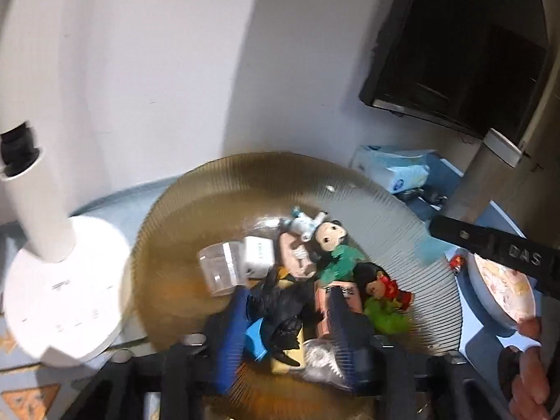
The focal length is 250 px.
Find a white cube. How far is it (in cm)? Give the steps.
Pixel: (258, 256)
Endpoints: (243, 257), (274, 257)
Apparent span = 274 - 243 = 31 px
True span ≈ 2.8 cm
Distance from the camera = focal length × true span / apparent span = 250 × 2.8 / 31 = 22.6 cm
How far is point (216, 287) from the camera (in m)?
0.196
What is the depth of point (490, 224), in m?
0.371
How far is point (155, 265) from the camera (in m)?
0.163
